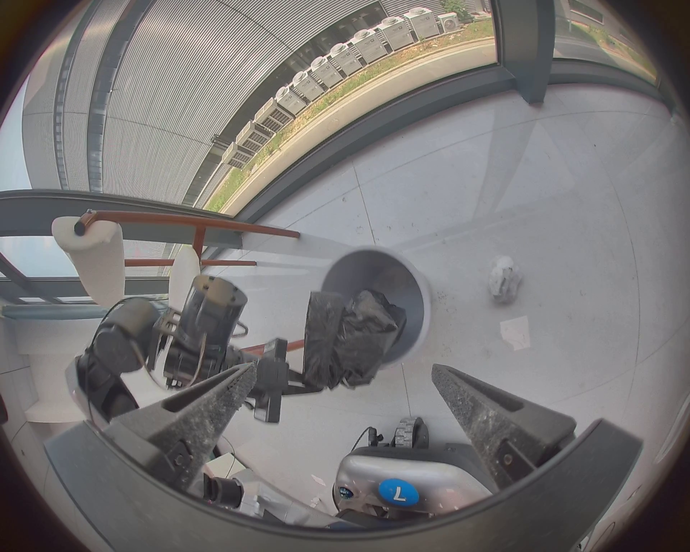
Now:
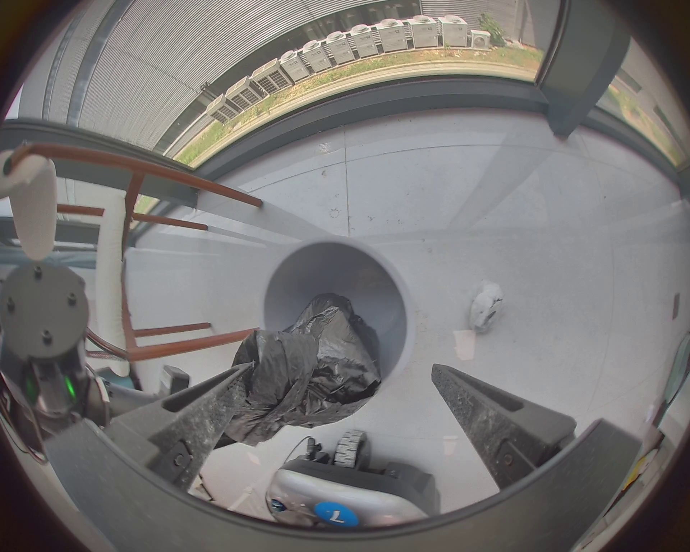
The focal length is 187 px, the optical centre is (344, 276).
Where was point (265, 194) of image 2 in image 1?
[300, 226]
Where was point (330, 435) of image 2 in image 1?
[389, 423]
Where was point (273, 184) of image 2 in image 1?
[305, 217]
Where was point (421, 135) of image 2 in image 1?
[414, 147]
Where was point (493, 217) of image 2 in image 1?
[492, 199]
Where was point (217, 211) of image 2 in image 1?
[261, 248]
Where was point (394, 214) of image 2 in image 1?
[407, 219]
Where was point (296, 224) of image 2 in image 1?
[331, 245]
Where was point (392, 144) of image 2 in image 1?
[393, 161]
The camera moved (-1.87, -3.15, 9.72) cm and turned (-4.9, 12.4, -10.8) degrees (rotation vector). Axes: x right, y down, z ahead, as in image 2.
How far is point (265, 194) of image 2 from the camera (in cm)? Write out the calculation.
In image 1: (300, 226)
Lens distortion: too large to triangulate
Depth: about 57.6 cm
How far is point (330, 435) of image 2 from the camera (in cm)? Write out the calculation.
In image 1: (389, 423)
Lens distortion: too large to triangulate
Depth: about 48.0 cm
